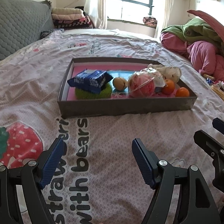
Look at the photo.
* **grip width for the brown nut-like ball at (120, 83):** 0.033m
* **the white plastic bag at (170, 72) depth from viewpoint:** 0.242m
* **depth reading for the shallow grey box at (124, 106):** 0.189m
